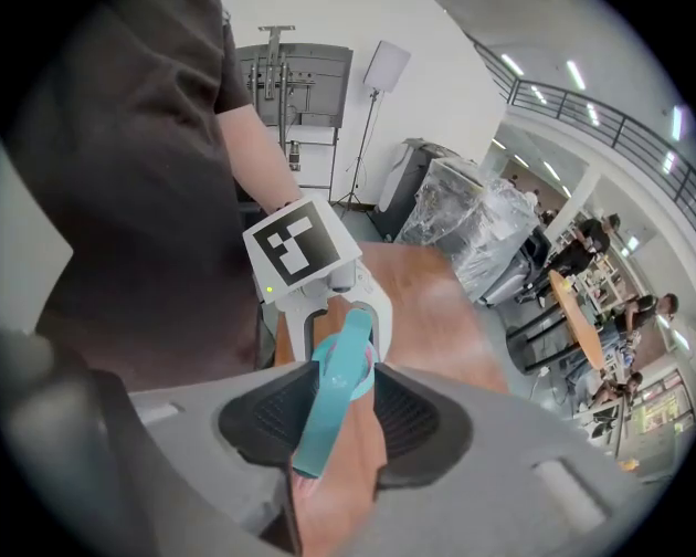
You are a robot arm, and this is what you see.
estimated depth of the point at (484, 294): 50.5 inches.
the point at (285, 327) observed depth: 13.8 inches.
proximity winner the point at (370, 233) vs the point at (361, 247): The point at (361, 247).
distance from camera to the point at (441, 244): 32.7 inches.
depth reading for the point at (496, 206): 21.2 inches.
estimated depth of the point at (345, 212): 75.9 inches.
